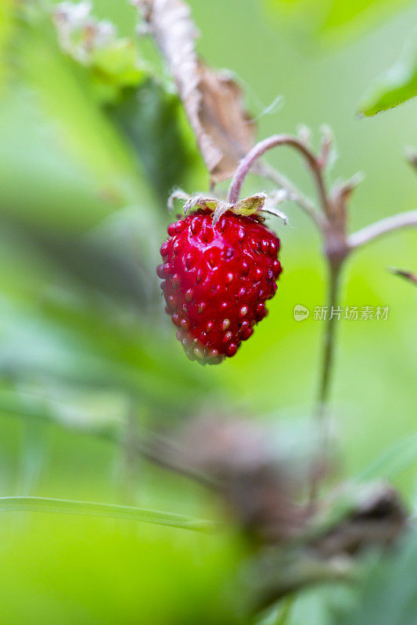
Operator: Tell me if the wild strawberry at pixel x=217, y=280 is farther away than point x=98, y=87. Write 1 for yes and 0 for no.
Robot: 0
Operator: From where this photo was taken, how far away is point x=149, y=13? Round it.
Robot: 11 centimetres
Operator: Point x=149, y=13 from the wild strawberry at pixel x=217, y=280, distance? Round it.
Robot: 3 centimetres
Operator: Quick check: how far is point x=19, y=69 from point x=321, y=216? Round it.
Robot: 5 centimetres
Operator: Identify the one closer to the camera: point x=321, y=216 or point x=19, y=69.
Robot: point x=321, y=216
